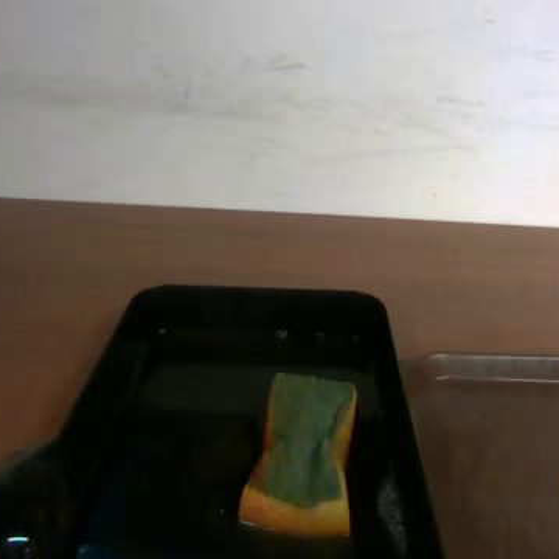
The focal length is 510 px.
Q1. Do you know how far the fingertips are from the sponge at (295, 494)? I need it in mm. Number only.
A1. 173

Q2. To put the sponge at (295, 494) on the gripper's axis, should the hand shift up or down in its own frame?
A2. down

